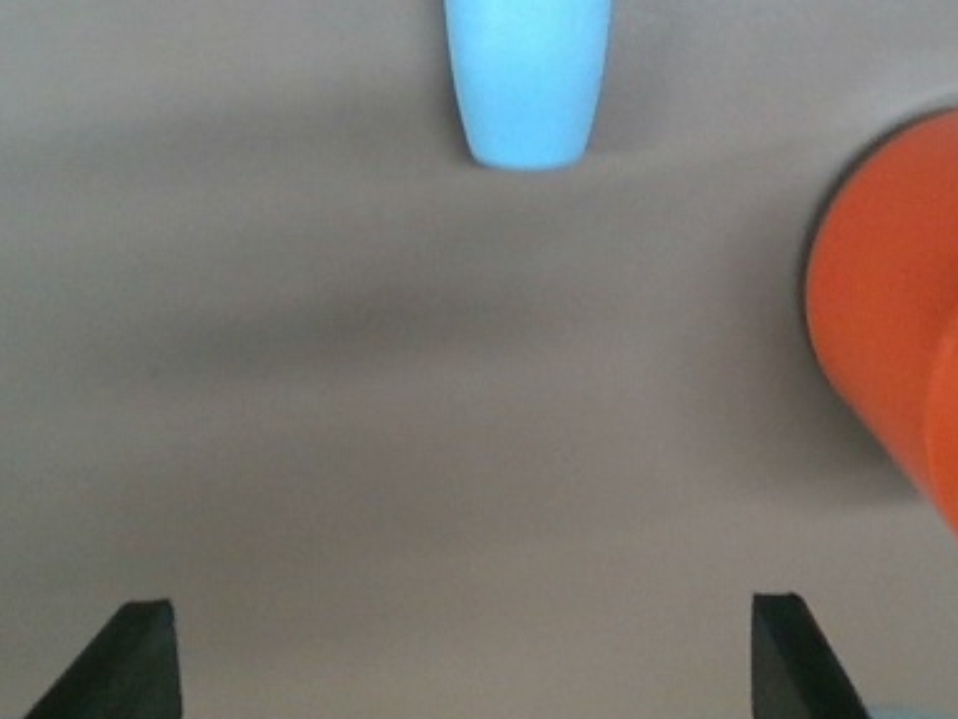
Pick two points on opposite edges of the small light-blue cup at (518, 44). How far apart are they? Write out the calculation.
Actual size ≈ 6.8 cm
Edges: (450, 44), (606, 44)
Apparent size = 606 - 450 = 156 px
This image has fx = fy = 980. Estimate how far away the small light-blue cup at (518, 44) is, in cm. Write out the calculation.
Distance = focal length × actual size / apparent size = 980 × 6.8 / 156 = 42.7 cm
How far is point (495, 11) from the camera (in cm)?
40.3
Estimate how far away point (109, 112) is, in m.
0.486
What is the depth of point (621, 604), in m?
0.558
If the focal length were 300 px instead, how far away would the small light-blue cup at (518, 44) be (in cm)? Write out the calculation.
Distance = focal length × actual size / apparent size = 300 × 6.8 / 156 = 13.1 cm
